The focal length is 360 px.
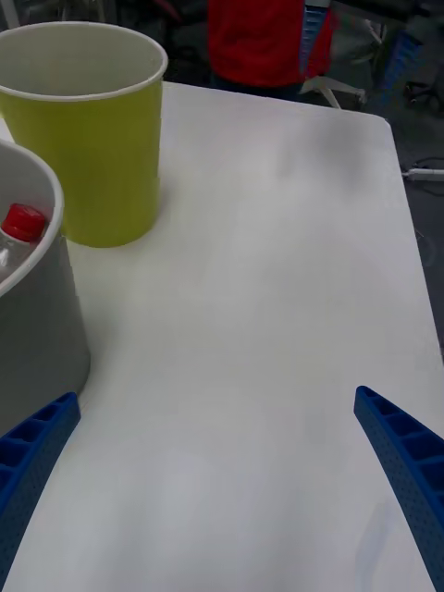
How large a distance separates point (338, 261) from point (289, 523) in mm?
360

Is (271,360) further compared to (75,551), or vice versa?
(271,360)

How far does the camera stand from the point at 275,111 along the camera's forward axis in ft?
2.680

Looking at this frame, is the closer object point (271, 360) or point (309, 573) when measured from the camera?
point (309, 573)

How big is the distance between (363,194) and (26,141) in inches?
21.20

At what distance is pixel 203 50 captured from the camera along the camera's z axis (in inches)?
107.76

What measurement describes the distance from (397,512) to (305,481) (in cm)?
9.3

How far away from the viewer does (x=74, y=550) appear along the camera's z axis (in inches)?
12.68

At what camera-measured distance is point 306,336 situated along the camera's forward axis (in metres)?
0.471

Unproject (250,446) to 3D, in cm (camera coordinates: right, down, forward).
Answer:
(3.1, 15.8, 38.6)

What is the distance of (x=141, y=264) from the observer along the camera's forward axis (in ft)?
1.721

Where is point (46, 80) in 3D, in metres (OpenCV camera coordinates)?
(-0.233, -0.290, 0.481)

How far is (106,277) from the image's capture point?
1.664ft

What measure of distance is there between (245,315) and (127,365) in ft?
0.536

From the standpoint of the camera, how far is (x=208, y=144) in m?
0.719

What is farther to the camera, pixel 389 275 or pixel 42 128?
pixel 389 275

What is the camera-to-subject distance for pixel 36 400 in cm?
32.1

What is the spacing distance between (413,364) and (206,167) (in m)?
0.475

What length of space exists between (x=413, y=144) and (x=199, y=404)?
2.580 meters

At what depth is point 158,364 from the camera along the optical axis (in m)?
0.434

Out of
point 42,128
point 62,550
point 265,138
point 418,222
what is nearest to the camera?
point 62,550

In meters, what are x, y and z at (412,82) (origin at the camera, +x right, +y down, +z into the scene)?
(1.470, -1.653, 2.765)

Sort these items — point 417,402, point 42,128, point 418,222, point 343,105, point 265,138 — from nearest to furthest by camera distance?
point 42,128 < point 417,402 < point 265,138 < point 418,222 < point 343,105
